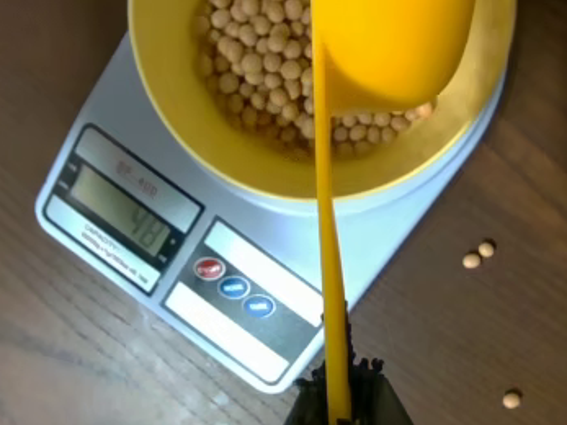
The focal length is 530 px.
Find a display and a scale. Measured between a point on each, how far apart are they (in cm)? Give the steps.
Display: pixel (93, 192), depth ≈ 24.7 cm
Scale: pixel (206, 247), depth ≈ 24.3 cm
Gap in the image plane ≈ 6.0 cm
Depth gap = 24.7 - 24.3 = 0.4 cm
Distance = √(gap in the image plane² + depth gap²) = √(6.0² + 0.4²) = 6.0 cm
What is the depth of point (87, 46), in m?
0.257
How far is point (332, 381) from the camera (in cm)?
8.2
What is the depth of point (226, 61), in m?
0.196
